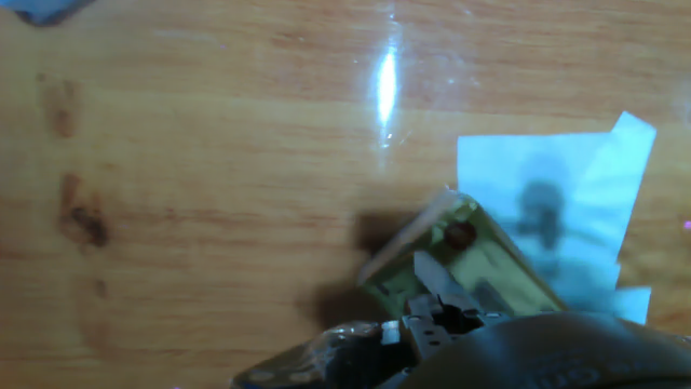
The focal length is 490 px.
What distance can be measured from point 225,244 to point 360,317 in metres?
0.112

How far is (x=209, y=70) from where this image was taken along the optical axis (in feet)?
1.129

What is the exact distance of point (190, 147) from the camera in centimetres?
35.2

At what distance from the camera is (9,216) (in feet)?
1.204

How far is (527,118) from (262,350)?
0.832ft

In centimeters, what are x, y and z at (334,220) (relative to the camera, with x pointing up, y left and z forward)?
(-1.7, 1.3, 35.2)

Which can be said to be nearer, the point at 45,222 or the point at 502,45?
the point at 502,45

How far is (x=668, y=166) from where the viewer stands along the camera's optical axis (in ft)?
1.089

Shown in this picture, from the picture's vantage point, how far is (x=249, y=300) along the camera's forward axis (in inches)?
14.30

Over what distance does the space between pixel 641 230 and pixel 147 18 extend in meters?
0.373

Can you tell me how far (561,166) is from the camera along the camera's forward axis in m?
0.334

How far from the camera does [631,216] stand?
33.7 cm

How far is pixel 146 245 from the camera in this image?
1.191 feet

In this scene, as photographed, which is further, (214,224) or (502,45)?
(214,224)

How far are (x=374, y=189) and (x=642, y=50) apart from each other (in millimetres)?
200

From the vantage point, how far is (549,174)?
33.5 cm

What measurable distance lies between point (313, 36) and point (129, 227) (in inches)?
7.61

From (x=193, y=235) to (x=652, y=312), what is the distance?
0.332m

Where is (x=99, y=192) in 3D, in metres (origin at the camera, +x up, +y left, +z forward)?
(0.004, 0.185, 0.360)

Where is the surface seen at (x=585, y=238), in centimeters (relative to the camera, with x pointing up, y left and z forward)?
(-2.8, -16.0, 33.7)

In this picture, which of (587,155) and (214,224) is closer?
(587,155)
